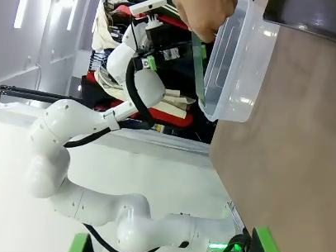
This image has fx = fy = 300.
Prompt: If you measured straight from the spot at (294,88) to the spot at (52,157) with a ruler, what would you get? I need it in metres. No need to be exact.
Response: 0.6m.

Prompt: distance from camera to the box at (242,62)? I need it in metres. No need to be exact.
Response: 0.7m.

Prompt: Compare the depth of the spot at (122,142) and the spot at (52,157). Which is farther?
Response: The spot at (122,142).

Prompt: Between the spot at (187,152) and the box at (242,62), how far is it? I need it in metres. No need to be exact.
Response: 1.5m.

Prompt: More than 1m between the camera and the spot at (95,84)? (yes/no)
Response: Yes.

